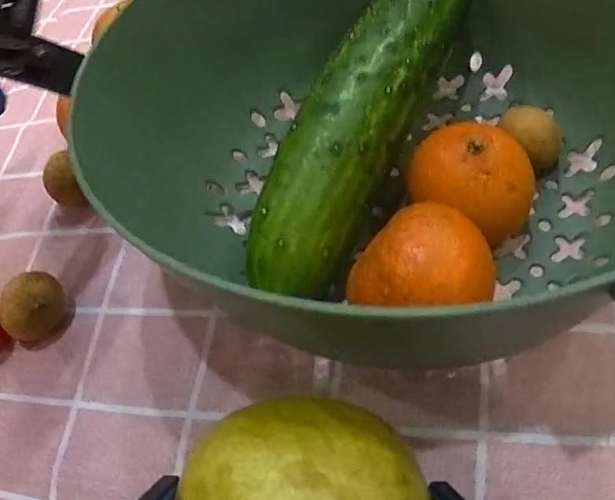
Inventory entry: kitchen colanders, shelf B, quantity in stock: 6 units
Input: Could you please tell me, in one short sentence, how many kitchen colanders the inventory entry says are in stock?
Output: The entry lists 6 units in stock.
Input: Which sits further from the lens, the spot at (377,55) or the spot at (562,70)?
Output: the spot at (562,70)
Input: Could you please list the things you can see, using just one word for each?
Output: Colander, fruit, vegetable, tablecloth
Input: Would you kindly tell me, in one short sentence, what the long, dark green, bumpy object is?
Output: It is a cucumber.
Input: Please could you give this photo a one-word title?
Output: Produce
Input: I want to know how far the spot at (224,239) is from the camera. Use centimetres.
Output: 21.5 centimeters
